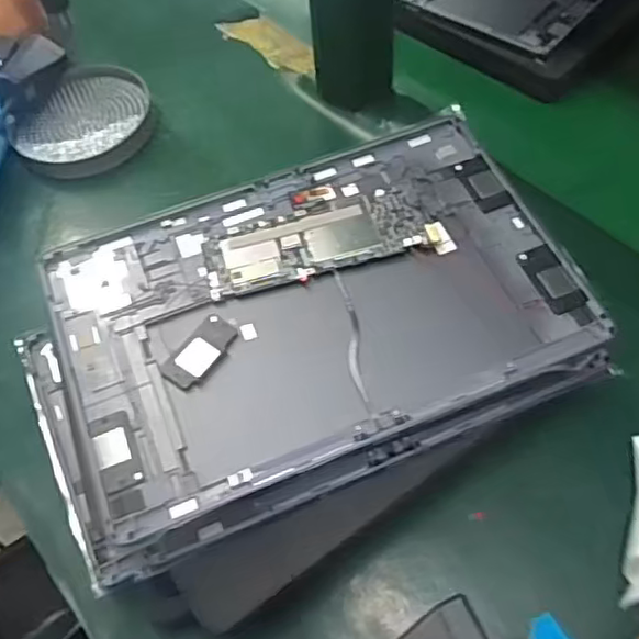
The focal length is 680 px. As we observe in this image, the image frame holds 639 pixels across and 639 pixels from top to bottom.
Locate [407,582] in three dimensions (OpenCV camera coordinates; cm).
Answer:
(4.6, 13.8, 35.9)

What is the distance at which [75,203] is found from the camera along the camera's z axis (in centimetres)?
52.4

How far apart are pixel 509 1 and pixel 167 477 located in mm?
505

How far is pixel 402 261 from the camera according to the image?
14.44 inches

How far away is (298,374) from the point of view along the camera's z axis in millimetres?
338

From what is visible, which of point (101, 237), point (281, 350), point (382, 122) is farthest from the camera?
point (382, 122)

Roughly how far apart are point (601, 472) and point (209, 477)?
0.676 feet

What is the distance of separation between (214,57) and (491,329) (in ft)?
1.28

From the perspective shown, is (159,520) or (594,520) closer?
(159,520)

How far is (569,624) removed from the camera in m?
0.33

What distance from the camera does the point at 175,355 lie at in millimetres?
340

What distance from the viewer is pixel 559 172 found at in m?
0.52

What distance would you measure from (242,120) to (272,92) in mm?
35

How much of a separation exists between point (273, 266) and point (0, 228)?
0.26 metres

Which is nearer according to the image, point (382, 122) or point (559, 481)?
point (559, 481)

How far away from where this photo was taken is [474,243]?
0.37m

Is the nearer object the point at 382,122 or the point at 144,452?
the point at 144,452

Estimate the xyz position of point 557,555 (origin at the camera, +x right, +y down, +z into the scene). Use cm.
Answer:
(12.0, 11.9, 34.5)

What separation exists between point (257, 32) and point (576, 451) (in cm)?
45.2

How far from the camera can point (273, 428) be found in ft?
1.06

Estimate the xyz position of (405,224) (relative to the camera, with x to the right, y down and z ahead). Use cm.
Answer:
(4.7, -5.2, 37.4)

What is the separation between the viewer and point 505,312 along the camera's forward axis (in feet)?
1.15

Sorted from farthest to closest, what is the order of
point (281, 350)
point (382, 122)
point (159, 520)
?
point (382, 122), point (281, 350), point (159, 520)
